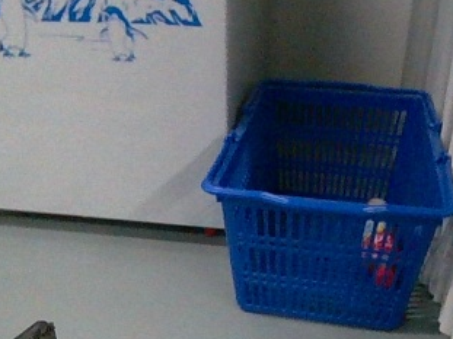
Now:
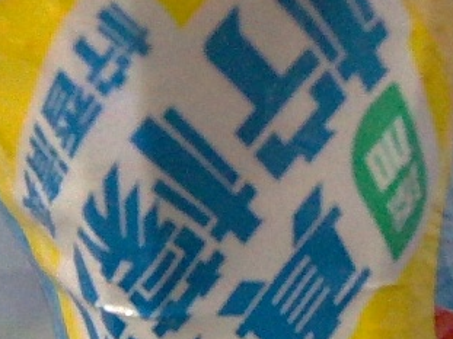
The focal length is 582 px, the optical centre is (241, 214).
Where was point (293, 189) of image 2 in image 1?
out of view
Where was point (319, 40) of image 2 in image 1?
out of view
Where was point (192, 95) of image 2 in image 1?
out of view
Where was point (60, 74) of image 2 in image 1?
out of view
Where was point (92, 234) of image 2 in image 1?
out of view
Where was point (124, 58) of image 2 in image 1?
out of view
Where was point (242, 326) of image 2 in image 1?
out of view
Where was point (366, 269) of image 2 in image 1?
out of view
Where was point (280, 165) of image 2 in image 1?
out of view
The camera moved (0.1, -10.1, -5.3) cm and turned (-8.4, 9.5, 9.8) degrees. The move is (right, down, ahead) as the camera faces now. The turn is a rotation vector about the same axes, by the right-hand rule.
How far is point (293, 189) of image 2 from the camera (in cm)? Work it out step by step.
Match in image 1: out of view, so can't triangulate
Estimated depth ≈ 5.9 cm
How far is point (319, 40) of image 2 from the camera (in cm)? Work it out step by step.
Match in image 1: out of view, so can't triangulate
Estimated depth ≈ 5.8 cm
